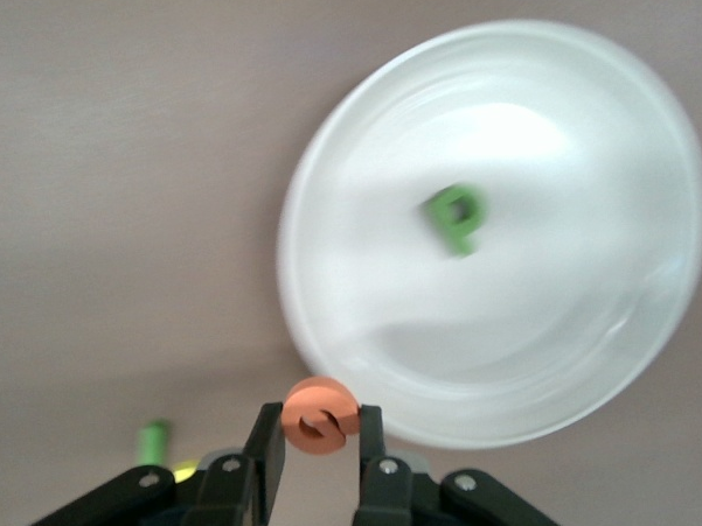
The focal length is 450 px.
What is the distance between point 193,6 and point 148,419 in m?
0.205

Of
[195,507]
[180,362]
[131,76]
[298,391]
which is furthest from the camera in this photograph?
[180,362]

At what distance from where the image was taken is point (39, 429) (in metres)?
0.238

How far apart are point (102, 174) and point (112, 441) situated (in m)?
0.143

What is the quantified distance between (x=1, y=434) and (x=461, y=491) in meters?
0.252

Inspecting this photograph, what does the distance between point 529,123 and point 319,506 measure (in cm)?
23.8

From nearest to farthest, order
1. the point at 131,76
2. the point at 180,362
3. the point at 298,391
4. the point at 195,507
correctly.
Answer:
the point at 195,507 < the point at 298,391 < the point at 131,76 < the point at 180,362

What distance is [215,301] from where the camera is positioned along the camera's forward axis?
0.751ft

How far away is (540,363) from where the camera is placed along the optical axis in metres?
0.241

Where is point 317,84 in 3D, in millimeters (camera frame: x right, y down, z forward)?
(-16, -82, 208)

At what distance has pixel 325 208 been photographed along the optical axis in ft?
0.673

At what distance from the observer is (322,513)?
0.263m

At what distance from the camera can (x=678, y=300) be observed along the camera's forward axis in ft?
0.727

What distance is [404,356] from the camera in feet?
0.774

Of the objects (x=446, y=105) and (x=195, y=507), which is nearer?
(x=195, y=507)

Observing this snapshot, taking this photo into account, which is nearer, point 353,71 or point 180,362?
point 353,71

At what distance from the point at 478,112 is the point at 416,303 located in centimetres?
9.6

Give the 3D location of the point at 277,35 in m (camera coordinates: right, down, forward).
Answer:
(-0.033, -0.102, 0.202)

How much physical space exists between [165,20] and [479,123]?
0.147 m

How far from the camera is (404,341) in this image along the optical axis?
235 mm

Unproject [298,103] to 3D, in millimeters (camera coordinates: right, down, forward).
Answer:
(-24, -74, 209)

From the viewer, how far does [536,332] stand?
9.40 inches

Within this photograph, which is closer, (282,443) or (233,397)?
(282,443)
